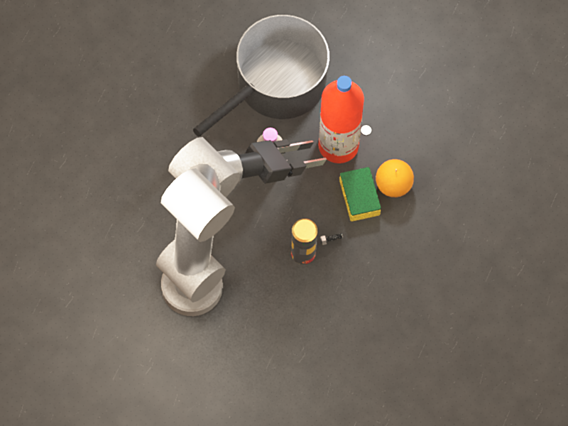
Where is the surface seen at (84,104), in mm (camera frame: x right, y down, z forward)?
(-436, -239, 4941)

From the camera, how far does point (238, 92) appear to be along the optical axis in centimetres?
482.6

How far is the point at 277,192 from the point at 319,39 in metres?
0.348

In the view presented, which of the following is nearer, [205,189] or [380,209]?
[205,189]

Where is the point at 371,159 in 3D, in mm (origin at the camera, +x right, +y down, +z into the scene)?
(190, -116, 4900)

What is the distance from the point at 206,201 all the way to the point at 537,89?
96.8cm

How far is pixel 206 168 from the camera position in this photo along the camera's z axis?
175.75 inches

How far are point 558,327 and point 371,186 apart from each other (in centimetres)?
49.8

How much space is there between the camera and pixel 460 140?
4.920 m

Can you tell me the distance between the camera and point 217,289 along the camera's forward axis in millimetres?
4742

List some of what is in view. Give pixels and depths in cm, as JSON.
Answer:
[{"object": "pot", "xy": [277, 69], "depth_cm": 497.5}, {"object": "can", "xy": [304, 241], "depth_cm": 468.2}]

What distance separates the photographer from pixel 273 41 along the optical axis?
5002mm

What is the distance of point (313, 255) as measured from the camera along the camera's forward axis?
4778 millimetres

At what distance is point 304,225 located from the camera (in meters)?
4.693

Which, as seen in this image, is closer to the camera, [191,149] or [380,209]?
[191,149]

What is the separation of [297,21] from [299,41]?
0.282 ft

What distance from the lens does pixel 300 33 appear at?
16.262 ft
